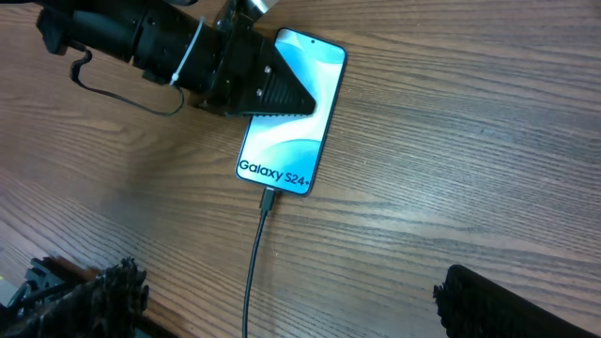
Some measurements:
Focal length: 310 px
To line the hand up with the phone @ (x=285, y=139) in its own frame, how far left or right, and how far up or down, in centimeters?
It's 1.5 cm left and 3.1 cm down in the gripper's frame.
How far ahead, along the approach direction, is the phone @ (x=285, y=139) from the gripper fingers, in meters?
About 0.220 m along the axis.
